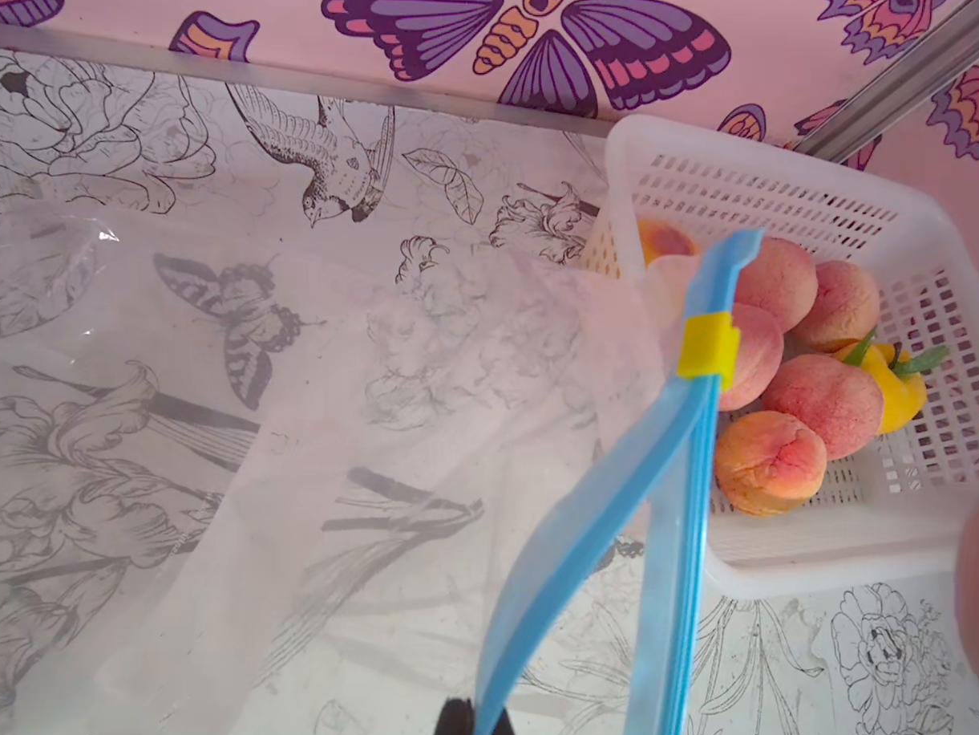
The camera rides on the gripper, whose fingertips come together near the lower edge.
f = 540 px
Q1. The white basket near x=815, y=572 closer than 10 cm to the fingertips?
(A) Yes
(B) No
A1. B

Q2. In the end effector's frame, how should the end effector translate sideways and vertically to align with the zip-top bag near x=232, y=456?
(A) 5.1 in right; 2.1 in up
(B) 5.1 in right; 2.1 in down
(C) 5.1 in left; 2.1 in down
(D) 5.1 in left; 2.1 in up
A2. C

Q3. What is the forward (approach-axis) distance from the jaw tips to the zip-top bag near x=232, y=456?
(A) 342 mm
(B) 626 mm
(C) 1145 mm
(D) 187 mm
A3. D

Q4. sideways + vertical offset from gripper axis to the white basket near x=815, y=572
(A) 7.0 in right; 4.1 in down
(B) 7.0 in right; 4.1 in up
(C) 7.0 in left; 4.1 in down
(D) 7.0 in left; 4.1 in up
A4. A

